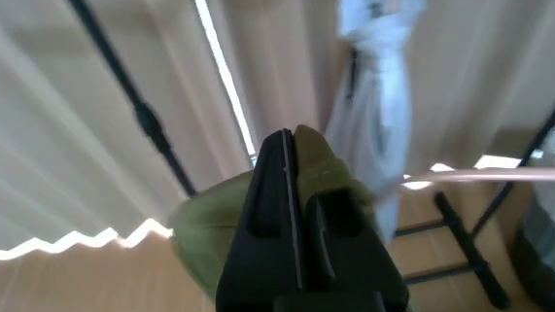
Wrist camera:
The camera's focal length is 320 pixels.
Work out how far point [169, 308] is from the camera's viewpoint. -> ~108.9 centimetres
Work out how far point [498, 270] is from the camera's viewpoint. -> ~103.8 centimetres
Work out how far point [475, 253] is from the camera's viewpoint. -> ~106.4 centimetres
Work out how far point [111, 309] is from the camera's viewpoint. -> ~112.2 centimetres
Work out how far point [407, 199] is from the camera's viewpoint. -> ~123.9 centimetres
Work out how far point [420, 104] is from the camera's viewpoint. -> ~81.4 centimetres
